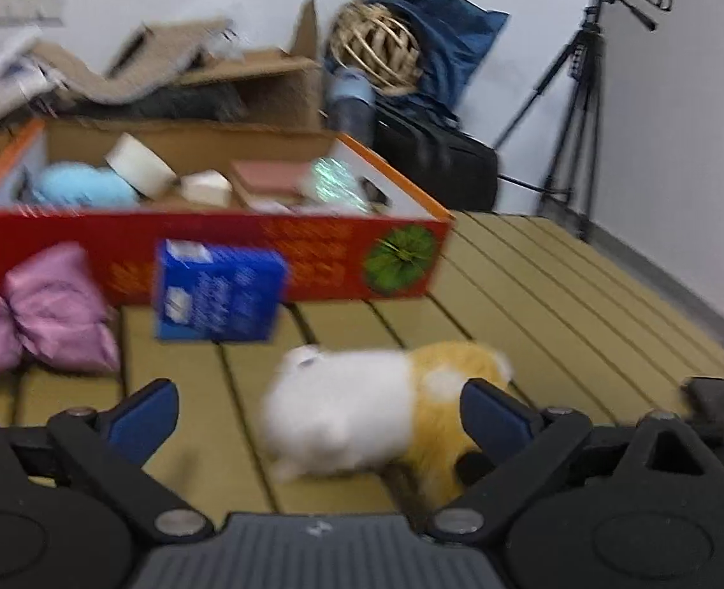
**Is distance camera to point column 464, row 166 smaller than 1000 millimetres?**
Yes.

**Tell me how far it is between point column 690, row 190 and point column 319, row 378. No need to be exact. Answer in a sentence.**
They're about 2290 millimetres apart.

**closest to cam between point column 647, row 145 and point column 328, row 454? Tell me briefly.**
Point column 328, row 454, I think.

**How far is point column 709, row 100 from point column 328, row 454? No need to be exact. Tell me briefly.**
Around 2350 millimetres.

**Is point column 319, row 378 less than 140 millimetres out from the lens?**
No.

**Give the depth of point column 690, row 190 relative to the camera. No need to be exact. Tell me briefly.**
Depth: 1797 millimetres.

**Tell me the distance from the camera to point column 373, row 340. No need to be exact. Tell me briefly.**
Roughly 317 millimetres from the viewpoint.

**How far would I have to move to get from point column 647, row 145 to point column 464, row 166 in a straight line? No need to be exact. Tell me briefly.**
1745 millimetres or so.

